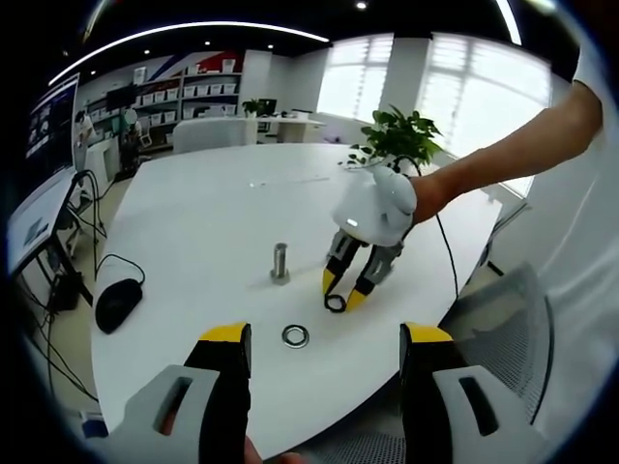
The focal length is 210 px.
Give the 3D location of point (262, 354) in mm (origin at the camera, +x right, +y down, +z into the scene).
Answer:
(-72, 148, 220)

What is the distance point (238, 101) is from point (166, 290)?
4.763 meters

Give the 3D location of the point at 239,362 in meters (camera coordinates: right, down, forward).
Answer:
(-0.034, 0.053, 0.070)

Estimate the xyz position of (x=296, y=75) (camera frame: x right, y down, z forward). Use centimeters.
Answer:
(-57.9, -393.0, 385.3)

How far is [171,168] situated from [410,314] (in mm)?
961

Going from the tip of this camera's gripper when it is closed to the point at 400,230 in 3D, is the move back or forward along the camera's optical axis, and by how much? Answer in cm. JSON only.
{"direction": "forward", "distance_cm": 7.7}

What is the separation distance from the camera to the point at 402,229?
192 millimetres

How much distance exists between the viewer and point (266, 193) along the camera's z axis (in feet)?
1.875

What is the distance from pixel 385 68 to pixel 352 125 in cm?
127.0

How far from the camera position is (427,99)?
215.4cm

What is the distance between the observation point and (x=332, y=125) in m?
3.610

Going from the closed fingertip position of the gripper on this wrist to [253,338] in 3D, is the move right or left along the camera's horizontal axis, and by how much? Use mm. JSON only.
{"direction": "left", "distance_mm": 90}

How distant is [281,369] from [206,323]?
0.121 meters

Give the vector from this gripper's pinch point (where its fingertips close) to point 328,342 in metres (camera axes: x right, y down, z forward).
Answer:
(0.008, 0.084, 0.133)

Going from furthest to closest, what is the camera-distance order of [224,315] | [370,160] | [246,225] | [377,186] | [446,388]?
[370,160] → [246,225] → [224,315] → [377,186] → [446,388]

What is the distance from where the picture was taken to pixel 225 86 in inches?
124.93

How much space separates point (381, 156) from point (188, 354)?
1028 millimetres

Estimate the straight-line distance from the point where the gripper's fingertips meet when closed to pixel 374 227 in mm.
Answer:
109

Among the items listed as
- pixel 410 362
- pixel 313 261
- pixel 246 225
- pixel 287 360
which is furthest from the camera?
pixel 246 225

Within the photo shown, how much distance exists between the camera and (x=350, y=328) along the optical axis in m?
0.273

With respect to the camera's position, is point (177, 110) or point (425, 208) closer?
point (425, 208)

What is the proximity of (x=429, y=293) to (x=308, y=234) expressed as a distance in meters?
0.282

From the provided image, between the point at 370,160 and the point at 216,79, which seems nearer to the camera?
the point at 370,160

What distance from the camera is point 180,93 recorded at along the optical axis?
2.659 meters

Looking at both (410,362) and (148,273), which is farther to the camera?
(148,273)

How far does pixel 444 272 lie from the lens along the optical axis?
0.407 m

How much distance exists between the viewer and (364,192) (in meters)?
0.188
